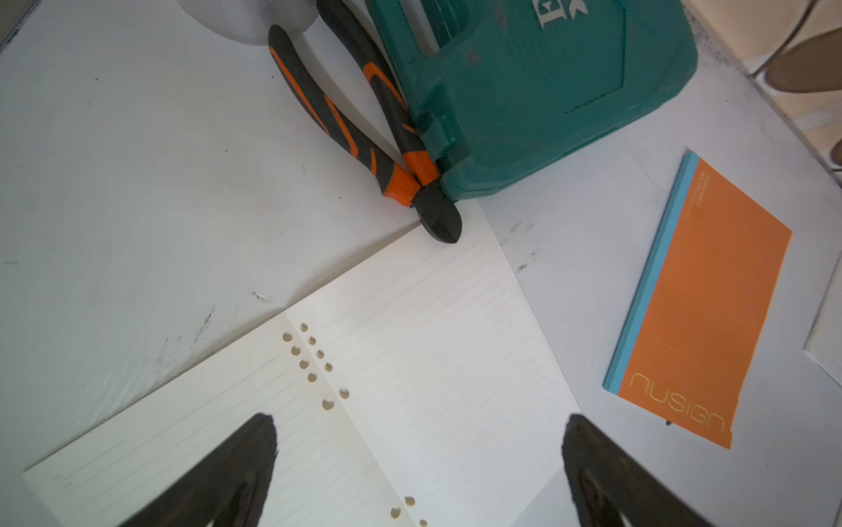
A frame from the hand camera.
The arm's lateral step to align the jaws with the lined page @ <431, 343> is 0.3 inches to the right.
Relative to the fingertips, the closer of the orange notebook and the green cover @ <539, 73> is the green cover.
Counting only the direction the gripper points, the lined page @ <431, 343> is ahead of the jaw tips by 3.9 inches.
